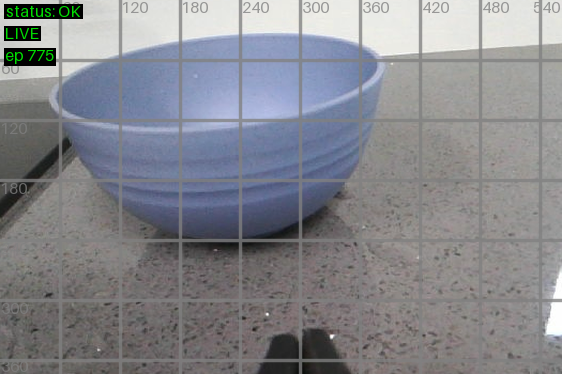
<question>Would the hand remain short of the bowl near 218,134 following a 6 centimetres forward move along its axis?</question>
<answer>yes</answer>
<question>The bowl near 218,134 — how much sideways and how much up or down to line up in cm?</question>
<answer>left: 2.8 centimetres, up: 3.8 centimetres</answer>
